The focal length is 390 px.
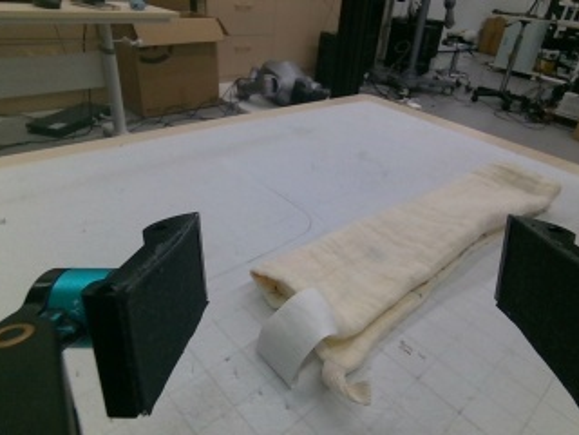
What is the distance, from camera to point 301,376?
19.5 centimetres

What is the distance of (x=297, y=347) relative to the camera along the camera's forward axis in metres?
0.185

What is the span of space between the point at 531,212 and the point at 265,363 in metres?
0.270

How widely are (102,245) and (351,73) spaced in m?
1.431

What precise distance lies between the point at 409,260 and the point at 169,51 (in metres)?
2.301

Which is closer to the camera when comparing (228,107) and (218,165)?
(218,165)

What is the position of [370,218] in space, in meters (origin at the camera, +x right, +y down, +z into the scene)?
(0.060, 0.001, 0.289)

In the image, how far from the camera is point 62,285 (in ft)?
0.251

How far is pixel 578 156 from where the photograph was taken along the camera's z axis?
240.0cm

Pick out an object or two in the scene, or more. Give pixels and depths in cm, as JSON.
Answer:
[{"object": "cloth", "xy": [400, 249], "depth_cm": 26.2}]

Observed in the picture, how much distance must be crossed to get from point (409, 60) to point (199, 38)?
1.896 m

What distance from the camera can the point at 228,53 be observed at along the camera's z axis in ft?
9.140

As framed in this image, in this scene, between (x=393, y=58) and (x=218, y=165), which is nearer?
(x=218, y=165)

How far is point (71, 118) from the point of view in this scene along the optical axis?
2.098 m

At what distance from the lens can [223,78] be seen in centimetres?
284.3

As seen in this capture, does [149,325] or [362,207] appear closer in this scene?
[149,325]

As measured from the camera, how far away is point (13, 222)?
0.289m

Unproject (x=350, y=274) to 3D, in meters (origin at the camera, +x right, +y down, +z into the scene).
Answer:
(0.038, 0.035, 0.242)
